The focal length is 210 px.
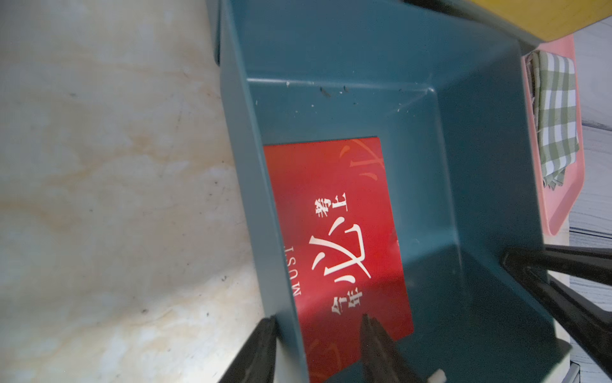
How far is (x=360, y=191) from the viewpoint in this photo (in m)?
0.148

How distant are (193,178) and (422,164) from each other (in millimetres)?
167

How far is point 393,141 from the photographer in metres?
0.165

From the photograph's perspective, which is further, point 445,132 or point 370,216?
point 445,132

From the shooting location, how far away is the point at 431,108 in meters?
0.184

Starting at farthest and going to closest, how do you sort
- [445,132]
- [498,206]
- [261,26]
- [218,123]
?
[445,132], [498,206], [218,123], [261,26]

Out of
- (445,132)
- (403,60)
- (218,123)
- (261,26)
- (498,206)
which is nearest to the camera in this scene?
(261,26)

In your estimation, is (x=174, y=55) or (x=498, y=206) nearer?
(x=174, y=55)

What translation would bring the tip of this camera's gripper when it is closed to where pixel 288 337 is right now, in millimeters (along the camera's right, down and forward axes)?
(-9, -2, -14)

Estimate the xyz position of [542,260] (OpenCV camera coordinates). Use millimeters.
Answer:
(144, 34, 133)

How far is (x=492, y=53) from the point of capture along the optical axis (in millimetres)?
148

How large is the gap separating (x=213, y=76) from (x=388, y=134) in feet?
0.399

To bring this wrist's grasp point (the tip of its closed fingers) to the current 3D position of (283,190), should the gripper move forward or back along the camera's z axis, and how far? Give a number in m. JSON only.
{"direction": "forward", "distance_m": 0.027}

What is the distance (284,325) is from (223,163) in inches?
3.17

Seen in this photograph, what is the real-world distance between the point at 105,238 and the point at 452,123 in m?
0.237

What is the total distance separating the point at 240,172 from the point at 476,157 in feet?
0.586

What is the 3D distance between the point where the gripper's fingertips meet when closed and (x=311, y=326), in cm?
3.6

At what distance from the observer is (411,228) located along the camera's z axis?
0.170 metres

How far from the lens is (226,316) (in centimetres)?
11.7

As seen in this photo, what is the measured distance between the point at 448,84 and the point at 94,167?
0.766 feet

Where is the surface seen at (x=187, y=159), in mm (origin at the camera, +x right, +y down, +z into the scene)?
(-62, -20, 107)

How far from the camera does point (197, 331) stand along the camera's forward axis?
0.364 feet

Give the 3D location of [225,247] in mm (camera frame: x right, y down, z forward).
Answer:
(-47, 23, 117)

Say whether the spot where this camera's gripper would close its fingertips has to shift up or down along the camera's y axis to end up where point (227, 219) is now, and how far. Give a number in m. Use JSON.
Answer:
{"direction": "up", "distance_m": 0.041}

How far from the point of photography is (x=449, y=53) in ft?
0.467

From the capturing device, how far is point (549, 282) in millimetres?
138

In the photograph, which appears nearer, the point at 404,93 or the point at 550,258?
the point at 550,258
